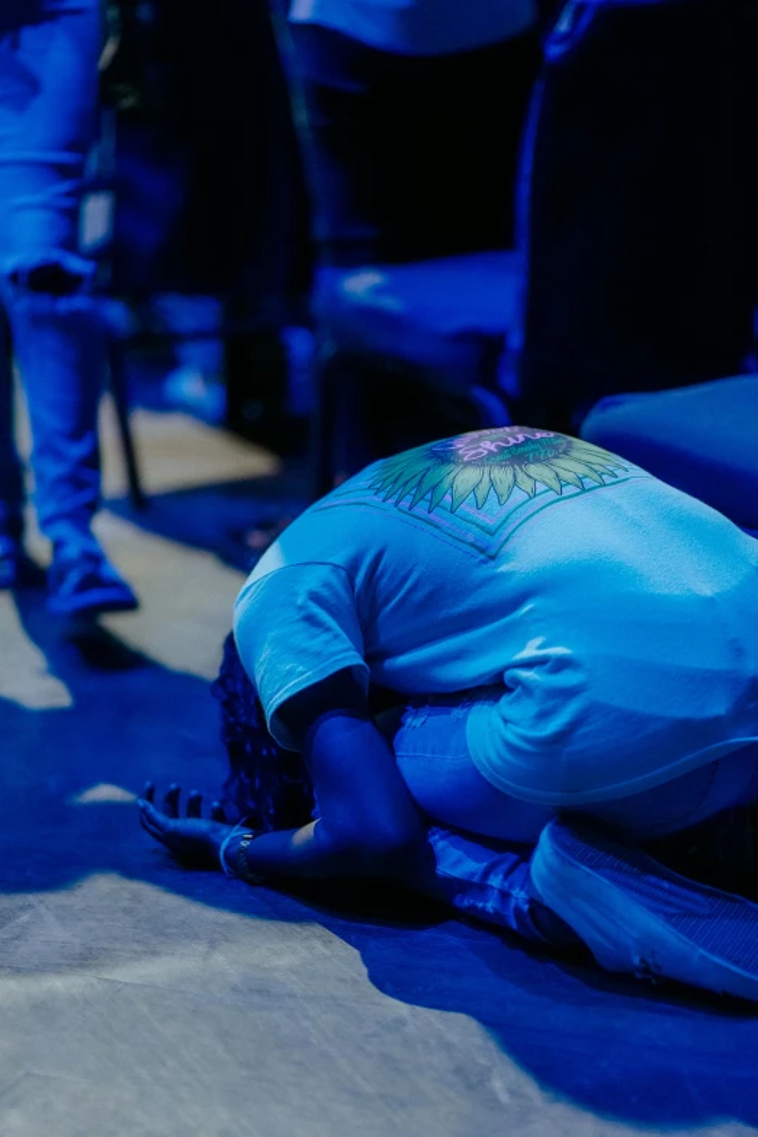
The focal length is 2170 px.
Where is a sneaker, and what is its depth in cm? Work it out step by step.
Position in the image: (86, 585)
Opposite edges: (48, 575), (138, 601)
Apparent span = √((138 − 48)² + (601 − 575)²) = 94 px
Physical span ≈ 14.9 cm
Distance from the camera = focal length × physical span ÷ apparent span = 2170 × 14.9 ÷ 94 = 344.0 cm
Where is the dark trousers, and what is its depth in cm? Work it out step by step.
Position in the image: (413, 147)
Opposite edges: (311, 153), (517, 138)
Apparent span = √((517 − 311)² + (153 − 138)²) = 207 px
Physical span ≈ 36.8 cm
Distance from the camera = focal length × physical span ÷ apparent span = 2170 × 36.8 ÷ 207 = 385.8 cm
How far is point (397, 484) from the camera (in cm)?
251.3
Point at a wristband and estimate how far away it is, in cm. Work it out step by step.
Position in the image: (240, 856)
Opposite edges: (235, 825), (247, 883)
Apparent span = √((247 − 235)² + (883 − 825)²) = 59 px
Physical span ≈ 7.1 cm
Distance from the camera = focal length × physical span ÷ apparent span = 2170 × 7.1 ÷ 59 = 261.1 cm
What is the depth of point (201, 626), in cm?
371.2
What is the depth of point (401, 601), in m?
2.460
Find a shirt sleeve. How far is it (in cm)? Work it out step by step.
Position in the image: (298, 635)
Opposite edges: (269, 729), (318, 565)
Apparent span = √((318 − 269)² + (729 − 565)²) = 171 px
Physical span ≈ 19.3 cm
Distance from the camera = focal length × physical span ÷ apparent span = 2170 × 19.3 ÷ 171 = 244.9 cm
